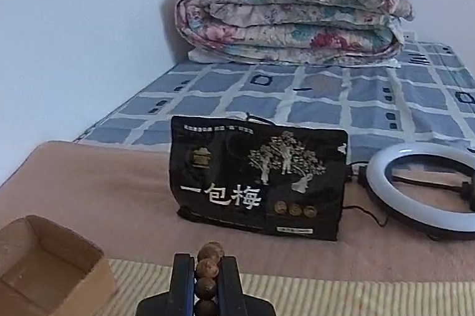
Give me a length estimate for the black snack bag. I need it in cm.
Around 23.5 cm.
Estimate how far from the lens the cardboard box is. I need it in cm.
Around 45.8 cm.
